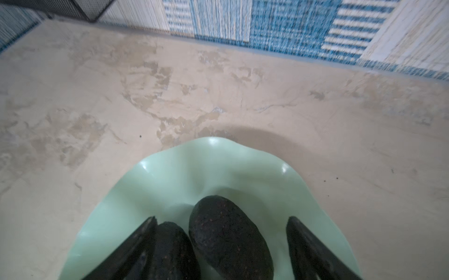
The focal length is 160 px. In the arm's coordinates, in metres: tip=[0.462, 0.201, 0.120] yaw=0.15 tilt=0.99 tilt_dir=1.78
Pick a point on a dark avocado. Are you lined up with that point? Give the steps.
Dark avocado: at (226, 237)
Spot straight below the gripper: (225, 230)
Error right in the image ≈ 0.001 m
Error up in the image ≈ -0.005 m
Image right, in the arm's axes = (cos(yaw), sin(yaw)) = (cos(0.15), sin(0.15)) = (0.989, 0.149)
Image up, in the arm's axes = (-sin(yaw), cos(yaw)) = (-0.149, 0.989)
Move = error right × image right + error up × image up = 0.001 × (0.989, 0.149) + (-0.005) × (-0.149, 0.989) = (0.002, -0.005) m
Goal = tip + move = (0.462, 0.201) + (0.002, -0.005) = (0.464, 0.196) m
Distance to move = √(0.002² + (-0.005)²) = 0.005 m
Lined up (within 0.02 m)? 0.005 < 0.02, so yes
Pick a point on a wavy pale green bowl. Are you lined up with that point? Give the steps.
Wavy pale green bowl: at (209, 165)
Spot straight below the gripper: (225, 230)
Error right in the image ≈ -0.016 m
Error up in the image ≈ 0.056 m
Image right, in the arm's axes = (cos(yaw), sin(yaw)) = (cos(0.15), sin(0.15)) = (0.989, 0.149)
Image up, in the arm's axes = (-sin(yaw), cos(yaw)) = (-0.149, 0.989)
Move = error right × image right + error up × image up = -0.016 × (0.989, 0.149) + 0.056 × (-0.149, 0.989) = (-0.024, 0.053) m
Goal = tip + move = (0.462, 0.201) + (-0.024, 0.053) = (0.438, 0.254) m
Distance to move = √((-0.024)² + 0.053²) = 0.058 m
Lined up (within 0.02 m)? 0.058 ≥ 0.02, so no
